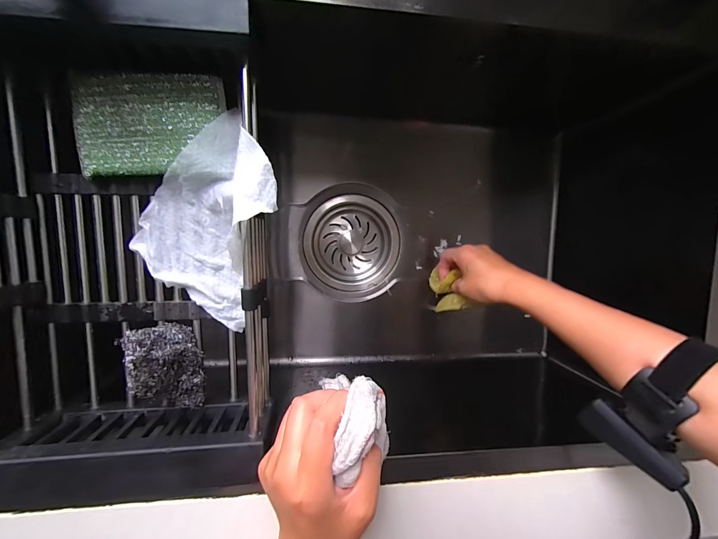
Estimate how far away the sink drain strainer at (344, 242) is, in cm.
48.4
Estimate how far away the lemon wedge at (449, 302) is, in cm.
45.8
